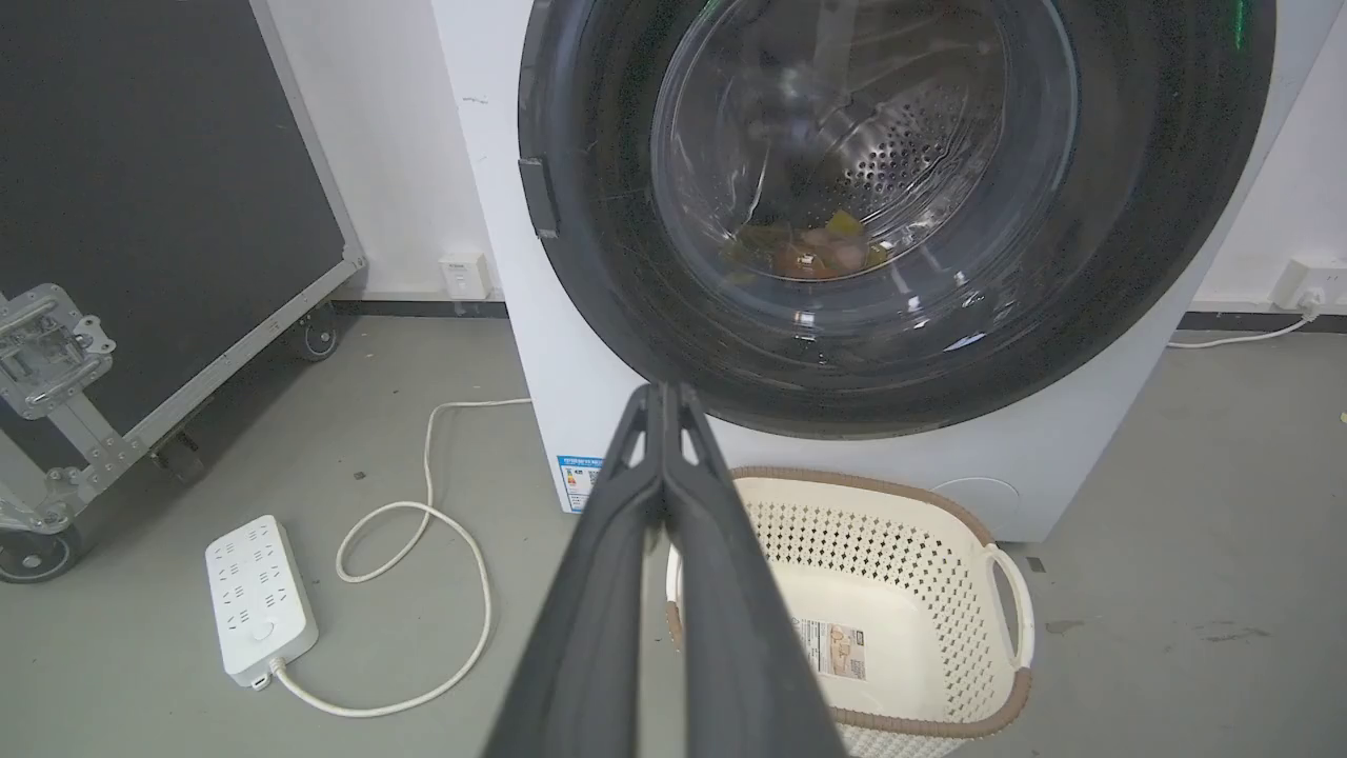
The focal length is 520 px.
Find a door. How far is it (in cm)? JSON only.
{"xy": [1158, 212], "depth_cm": 34.5}
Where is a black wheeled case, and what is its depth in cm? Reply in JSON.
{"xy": [159, 190], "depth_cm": 70.8}
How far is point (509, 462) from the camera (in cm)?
84.1
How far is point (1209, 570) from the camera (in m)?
0.607
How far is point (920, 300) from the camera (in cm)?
46.7
